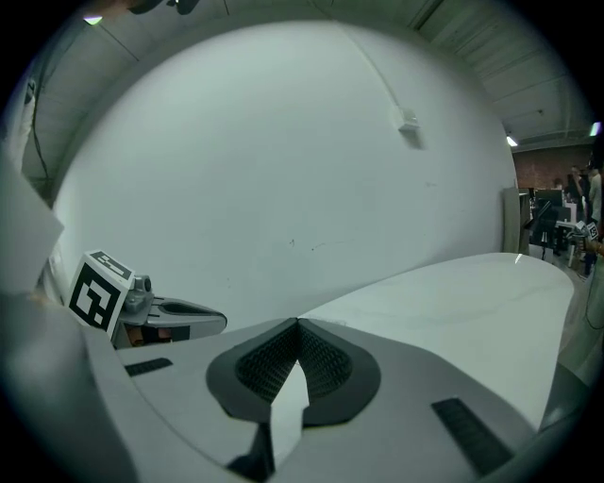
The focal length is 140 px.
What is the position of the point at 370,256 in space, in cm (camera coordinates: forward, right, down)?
(45.8, 24.3, 3.0)

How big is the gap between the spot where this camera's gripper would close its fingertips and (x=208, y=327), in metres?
0.125

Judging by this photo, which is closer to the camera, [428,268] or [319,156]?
[319,156]

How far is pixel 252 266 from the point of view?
44.3 centimetres

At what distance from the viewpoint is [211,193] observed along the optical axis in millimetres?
395

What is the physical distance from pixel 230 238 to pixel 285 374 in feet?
1.372

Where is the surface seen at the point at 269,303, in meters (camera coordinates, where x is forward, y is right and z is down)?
(0.466, -0.102, 0.192)

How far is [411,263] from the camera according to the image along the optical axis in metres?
0.473

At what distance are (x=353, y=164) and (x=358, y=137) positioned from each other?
0.345ft

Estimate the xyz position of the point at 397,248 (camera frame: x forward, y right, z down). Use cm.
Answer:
(45.9, 35.8, 0.4)

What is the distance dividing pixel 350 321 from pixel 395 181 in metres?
0.475

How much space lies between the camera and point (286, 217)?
0.423 metres

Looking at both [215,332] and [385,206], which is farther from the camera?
[385,206]

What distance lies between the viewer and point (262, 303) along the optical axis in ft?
1.527

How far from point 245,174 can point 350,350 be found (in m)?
0.470

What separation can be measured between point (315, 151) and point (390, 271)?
0.486m

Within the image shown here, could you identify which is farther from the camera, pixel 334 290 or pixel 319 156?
pixel 334 290

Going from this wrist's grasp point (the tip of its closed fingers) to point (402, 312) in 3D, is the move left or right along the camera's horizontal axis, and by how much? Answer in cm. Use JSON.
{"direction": "right", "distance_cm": 27.3}

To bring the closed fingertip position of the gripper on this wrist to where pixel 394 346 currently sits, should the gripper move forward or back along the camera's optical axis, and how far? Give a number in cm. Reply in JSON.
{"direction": "back", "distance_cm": 5.0}

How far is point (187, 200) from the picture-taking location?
39.2cm

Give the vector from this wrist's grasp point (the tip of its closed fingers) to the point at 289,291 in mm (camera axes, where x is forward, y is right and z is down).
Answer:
(356, -26, 92)

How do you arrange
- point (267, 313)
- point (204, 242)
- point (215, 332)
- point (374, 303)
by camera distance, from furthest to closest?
point (267, 313)
point (204, 242)
point (374, 303)
point (215, 332)

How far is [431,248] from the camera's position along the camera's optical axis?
468 millimetres

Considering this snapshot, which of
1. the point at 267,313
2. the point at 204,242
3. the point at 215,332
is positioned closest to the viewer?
the point at 215,332

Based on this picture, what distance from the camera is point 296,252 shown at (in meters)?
0.443

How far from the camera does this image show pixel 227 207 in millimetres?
407

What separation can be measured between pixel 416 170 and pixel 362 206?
0.942 feet
